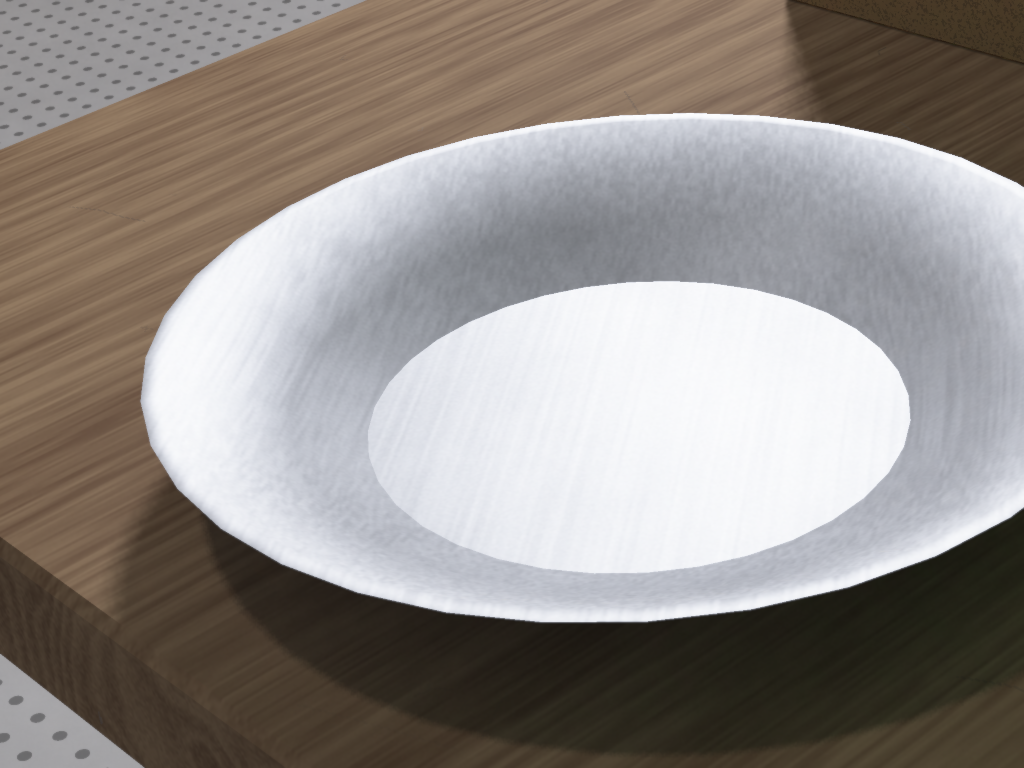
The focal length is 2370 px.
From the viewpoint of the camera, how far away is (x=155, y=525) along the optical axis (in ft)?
1.323

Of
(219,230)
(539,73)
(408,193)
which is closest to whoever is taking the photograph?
(408,193)

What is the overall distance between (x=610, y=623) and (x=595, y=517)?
24mm

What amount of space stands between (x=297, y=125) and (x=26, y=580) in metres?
0.170

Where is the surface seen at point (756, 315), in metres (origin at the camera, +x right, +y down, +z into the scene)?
(0.045, -0.013, 0.438)

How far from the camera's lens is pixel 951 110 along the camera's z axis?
514 mm

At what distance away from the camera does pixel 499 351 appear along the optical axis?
1.427 feet

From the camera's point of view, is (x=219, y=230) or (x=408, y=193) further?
(x=219, y=230)

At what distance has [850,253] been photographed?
44.3 cm

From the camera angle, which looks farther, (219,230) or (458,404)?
(219,230)

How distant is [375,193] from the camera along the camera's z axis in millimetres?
459

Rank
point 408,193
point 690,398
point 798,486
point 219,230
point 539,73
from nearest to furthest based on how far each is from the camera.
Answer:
point 798,486
point 690,398
point 408,193
point 219,230
point 539,73

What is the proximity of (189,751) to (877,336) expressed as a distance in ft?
0.474

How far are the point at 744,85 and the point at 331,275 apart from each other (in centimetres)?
13.4

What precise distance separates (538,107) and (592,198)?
0.249ft

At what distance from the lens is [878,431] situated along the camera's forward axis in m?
0.401

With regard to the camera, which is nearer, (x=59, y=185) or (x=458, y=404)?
(x=458, y=404)

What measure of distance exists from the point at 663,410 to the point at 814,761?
9.2 centimetres

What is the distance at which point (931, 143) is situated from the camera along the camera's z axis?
19.74 inches

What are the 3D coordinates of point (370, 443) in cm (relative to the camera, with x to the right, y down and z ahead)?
(-2.5, 1.0, 41.2)

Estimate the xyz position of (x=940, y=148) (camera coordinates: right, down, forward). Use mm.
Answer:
(90, -50, 499)

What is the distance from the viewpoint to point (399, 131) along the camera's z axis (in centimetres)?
53.0

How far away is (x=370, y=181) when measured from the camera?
460 mm
